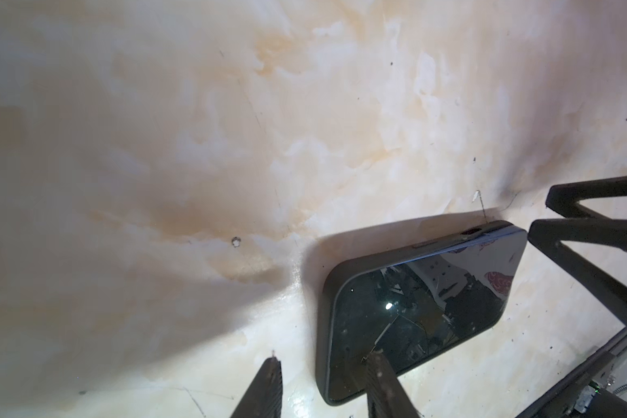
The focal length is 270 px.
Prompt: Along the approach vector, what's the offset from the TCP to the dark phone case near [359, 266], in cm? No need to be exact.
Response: Around 4 cm to go.

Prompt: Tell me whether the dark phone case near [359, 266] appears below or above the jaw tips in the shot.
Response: The dark phone case near [359, 266] appears above the jaw tips in the shot.

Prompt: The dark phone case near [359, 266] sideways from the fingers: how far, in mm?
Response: My estimate is 18 mm right.

